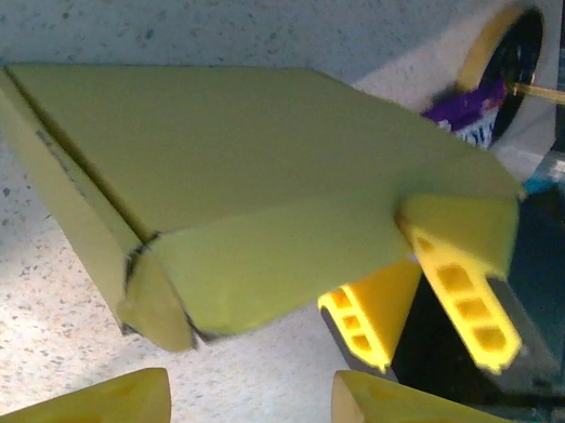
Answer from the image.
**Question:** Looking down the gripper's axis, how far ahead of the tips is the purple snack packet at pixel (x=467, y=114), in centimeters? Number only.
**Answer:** 36.0

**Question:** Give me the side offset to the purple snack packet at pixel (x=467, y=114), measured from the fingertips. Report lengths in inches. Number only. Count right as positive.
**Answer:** 8.3

